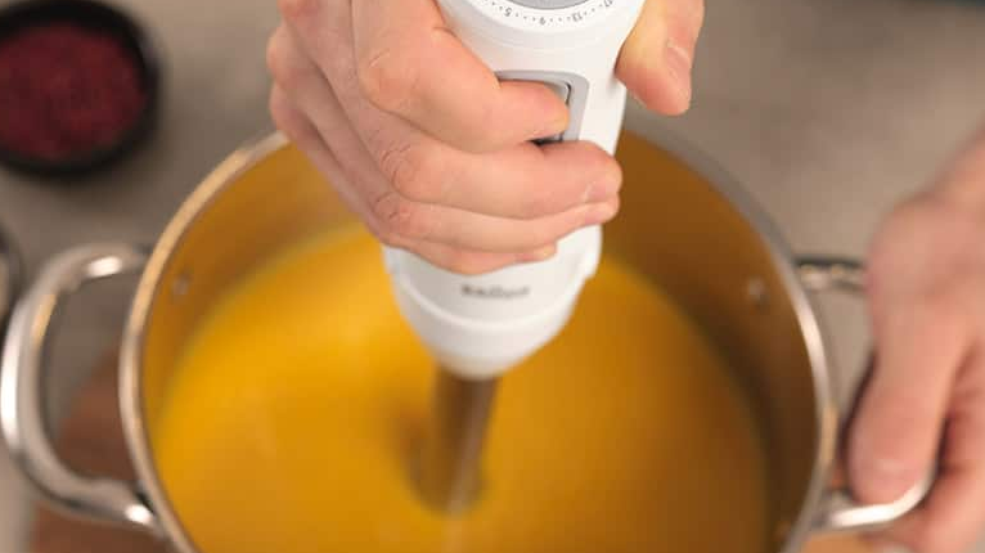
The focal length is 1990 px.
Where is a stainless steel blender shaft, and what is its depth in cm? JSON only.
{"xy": [455, 443], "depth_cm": 67.5}
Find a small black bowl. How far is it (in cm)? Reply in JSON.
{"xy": [54, 14], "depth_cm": 83.4}
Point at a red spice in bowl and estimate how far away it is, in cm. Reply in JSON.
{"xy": [57, 84], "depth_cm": 81.8}
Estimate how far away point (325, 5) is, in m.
0.54
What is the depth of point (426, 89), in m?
0.49
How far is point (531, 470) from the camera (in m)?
0.73
